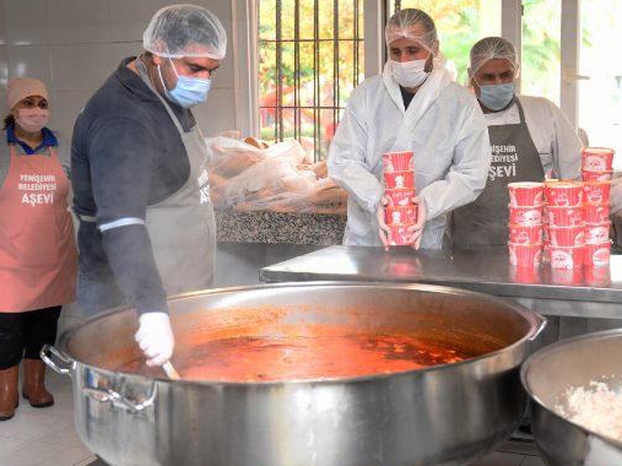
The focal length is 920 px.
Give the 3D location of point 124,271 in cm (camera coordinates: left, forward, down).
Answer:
(40, 197, 8)

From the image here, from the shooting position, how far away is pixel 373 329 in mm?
2154

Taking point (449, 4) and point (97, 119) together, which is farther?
point (449, 4)

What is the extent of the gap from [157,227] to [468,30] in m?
2.55

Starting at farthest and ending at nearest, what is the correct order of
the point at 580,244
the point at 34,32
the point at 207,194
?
1. the point at 34,32
2. the point at 207,194
3. the point at 580,244

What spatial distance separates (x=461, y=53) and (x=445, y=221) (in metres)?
1.58

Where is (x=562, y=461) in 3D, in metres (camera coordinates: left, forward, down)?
(-0.38, 1.38, 0.35)

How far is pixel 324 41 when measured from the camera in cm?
497

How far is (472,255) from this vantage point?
2672 mm

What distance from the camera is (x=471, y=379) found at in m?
1.53

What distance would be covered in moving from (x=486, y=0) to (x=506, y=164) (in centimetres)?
129

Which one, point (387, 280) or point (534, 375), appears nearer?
point (534, 375)

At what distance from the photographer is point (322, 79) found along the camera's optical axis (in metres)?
5.01

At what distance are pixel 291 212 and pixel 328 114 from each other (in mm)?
1030

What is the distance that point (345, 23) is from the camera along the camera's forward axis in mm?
4910

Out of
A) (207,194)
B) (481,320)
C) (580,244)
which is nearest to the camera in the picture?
(481,320)

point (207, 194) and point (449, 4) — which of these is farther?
point (449, 4)

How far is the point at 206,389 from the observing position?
1416 mm

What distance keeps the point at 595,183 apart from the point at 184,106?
3.80 feet

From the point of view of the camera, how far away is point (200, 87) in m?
2.55

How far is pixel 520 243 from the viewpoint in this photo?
2.42m

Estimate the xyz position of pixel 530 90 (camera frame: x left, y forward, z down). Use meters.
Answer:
(-1.11, 4.61, -0.72)

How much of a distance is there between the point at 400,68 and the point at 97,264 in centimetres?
126
